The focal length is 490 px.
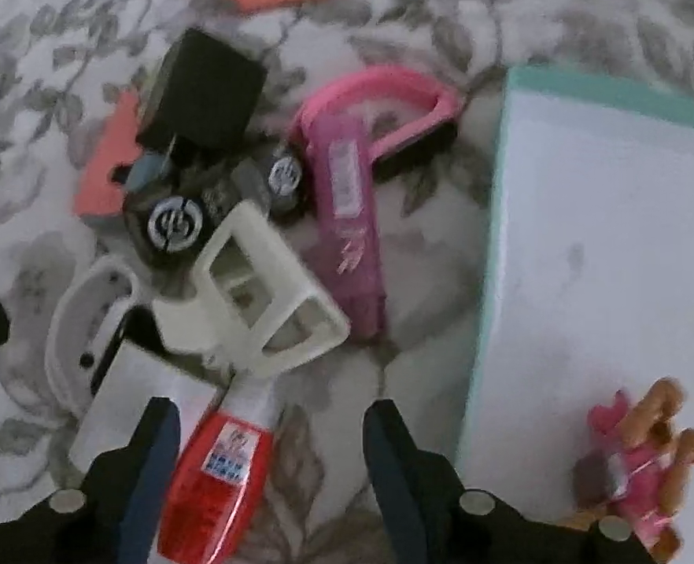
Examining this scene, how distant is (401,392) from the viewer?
0.159m

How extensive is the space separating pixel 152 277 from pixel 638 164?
0.687 ft

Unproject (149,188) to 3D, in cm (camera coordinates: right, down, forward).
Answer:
(-7.3, -3.6, 16.9)

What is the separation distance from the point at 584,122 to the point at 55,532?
217 mm

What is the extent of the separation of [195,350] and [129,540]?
0.248 ft

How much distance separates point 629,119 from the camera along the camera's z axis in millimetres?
170

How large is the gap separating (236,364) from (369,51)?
0.161 meters

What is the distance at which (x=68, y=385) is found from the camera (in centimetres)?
15.3

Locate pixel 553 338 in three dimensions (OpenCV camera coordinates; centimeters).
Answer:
(7.2, 1.9, 15.6)

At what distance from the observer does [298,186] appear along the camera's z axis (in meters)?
0.177

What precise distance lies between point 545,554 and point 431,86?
173 mm

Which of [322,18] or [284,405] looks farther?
[322,18]

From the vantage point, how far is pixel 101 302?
0.178m

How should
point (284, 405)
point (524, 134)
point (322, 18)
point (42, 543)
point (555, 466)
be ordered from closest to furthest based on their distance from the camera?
point (42, 543) < point (555, 466) < point (284, 405) < point (524, 134) < point (322, 18)

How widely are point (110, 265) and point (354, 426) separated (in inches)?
4.32

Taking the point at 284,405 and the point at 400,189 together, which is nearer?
the point at 284,405

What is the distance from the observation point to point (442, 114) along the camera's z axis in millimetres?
178

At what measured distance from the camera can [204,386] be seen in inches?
5.34

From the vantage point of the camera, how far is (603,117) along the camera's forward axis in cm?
17.3

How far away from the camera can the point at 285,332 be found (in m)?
0.158

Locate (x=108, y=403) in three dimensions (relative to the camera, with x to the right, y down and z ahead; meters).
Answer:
(-0.069, 0.036, 0.126)

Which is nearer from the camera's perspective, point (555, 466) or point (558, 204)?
point (555, 466)

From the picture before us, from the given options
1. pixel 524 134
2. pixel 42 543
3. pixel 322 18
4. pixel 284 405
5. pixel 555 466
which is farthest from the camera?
pixel 322 18
